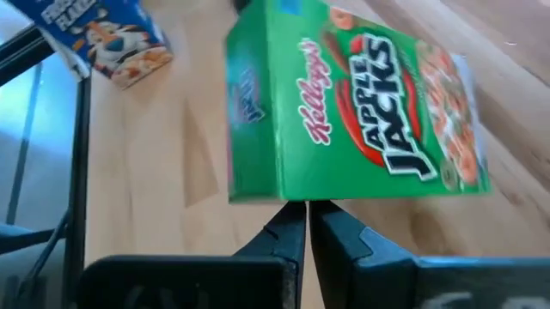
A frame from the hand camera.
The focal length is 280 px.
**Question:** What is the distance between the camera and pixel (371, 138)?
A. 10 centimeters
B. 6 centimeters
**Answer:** A.

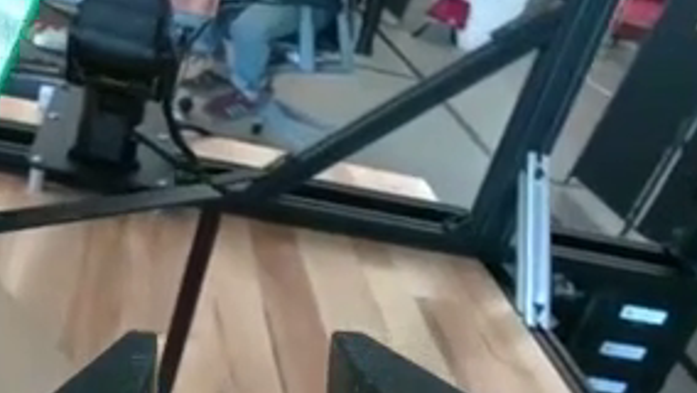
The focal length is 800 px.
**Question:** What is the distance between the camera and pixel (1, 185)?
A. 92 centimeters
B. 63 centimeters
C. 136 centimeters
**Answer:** B.

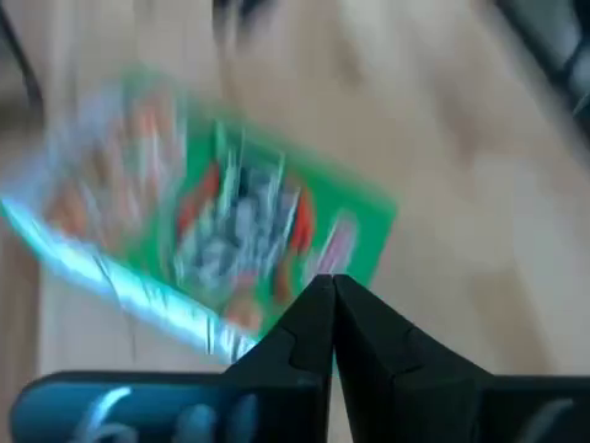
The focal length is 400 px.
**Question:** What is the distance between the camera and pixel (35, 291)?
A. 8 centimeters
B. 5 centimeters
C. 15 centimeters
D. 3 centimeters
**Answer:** C.

